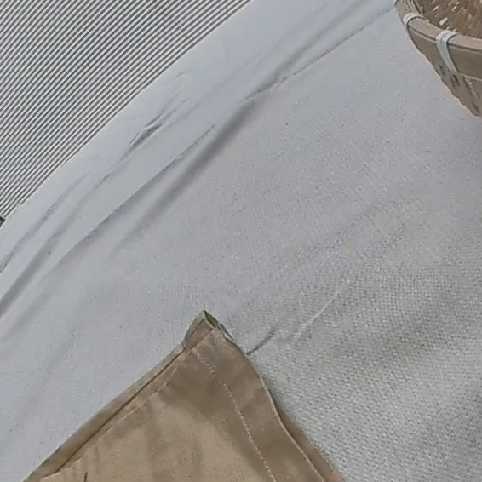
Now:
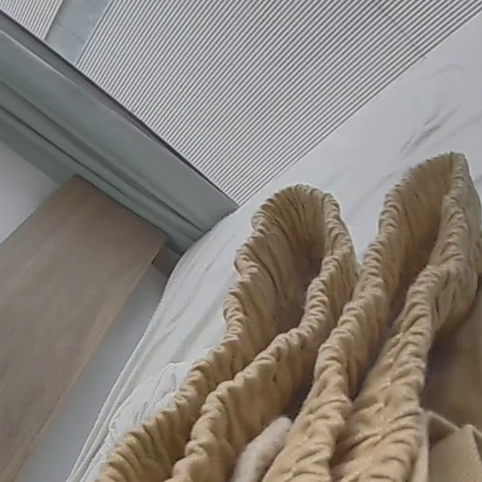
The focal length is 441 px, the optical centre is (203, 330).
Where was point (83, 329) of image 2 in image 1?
out of view
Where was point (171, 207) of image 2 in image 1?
out of view
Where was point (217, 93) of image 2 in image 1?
out of view
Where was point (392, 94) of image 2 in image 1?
[137, 101]
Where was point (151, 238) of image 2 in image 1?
out of view
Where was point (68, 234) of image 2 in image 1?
out of view
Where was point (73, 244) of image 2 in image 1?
out of view
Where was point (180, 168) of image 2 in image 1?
out of view
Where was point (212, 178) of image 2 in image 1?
out of view
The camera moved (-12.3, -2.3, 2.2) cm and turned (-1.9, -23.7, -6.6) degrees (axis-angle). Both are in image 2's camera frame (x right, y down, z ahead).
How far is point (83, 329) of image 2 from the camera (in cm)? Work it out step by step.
Match in image 1: out of view, so can't triangulate
Depth ≈ 119.1 cm
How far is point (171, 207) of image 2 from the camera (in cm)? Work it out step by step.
Match in image 1: out of view, so can't triangulate
Depth ≈ 141.5 cm
